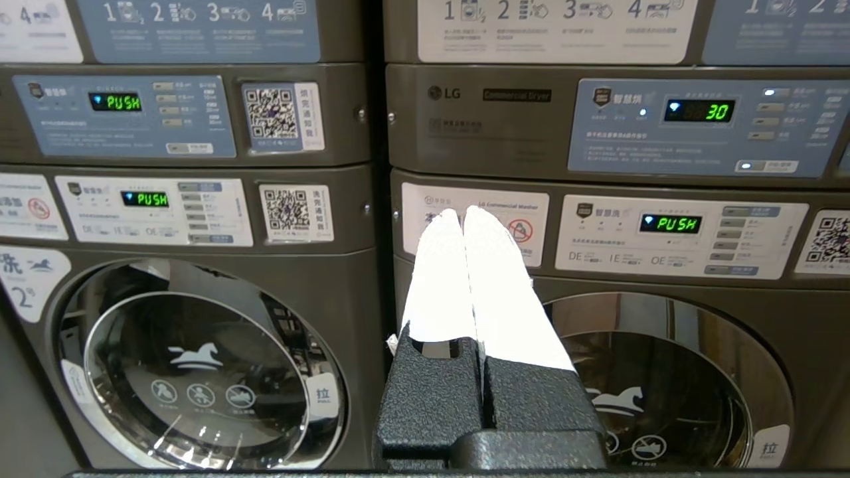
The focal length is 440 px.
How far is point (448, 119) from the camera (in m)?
0.52
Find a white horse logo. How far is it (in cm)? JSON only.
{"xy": [193, 359], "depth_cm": 77.0}
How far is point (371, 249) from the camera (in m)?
0.67
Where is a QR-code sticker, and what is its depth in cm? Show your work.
Pixel: (296, 204)
Edge pixels: (264, 213), (331, 212)
Span in pixels = sqrt((331 - 264)^2 + (213 - 212)^2) = 67 px
Physical span: about 9.8 cm
Depth = focal length * physical span / span in pixels = 440 * 9.8 / 67 = 64.4 cm
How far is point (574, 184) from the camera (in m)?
0.53
